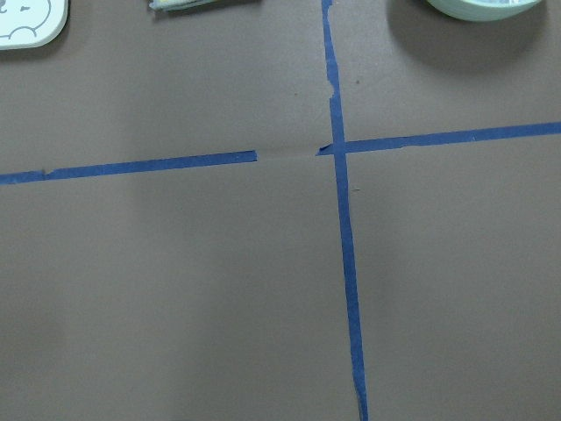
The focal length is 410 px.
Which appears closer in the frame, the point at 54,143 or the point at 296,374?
the point at 296,374

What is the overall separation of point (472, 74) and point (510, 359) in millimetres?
237

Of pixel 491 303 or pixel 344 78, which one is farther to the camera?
pixel 344 78

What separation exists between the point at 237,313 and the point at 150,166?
0.15 metres

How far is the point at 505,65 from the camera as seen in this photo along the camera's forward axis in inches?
13.66

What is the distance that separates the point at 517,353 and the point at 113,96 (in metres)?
0.41

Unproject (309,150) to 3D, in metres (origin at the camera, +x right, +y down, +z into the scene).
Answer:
(0.024, -0.051, 0.351)

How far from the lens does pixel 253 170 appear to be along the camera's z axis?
353 millimetres

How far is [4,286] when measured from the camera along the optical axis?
35.8cm

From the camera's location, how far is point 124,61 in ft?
1.23

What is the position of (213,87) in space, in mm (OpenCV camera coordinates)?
(-61, -110, 365)

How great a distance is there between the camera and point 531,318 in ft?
1.06

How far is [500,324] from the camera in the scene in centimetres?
32.3

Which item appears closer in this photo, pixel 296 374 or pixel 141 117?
pixel 296 374

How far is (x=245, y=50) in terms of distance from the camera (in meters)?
0.37

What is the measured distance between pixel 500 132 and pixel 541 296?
13.8cm

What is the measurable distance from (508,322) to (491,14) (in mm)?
243

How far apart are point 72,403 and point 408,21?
17.32 inches

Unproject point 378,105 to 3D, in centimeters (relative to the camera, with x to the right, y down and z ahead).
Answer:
(8.4, -9.0, 35.1)

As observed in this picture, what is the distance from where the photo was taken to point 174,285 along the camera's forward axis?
0.35 meters

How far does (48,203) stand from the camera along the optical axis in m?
0.36
